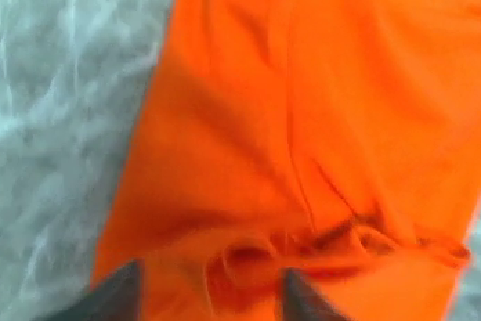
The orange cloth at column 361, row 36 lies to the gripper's right.
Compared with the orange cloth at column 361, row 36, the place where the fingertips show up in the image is lower.
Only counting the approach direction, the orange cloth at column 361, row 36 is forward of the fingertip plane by 12.5 cm.
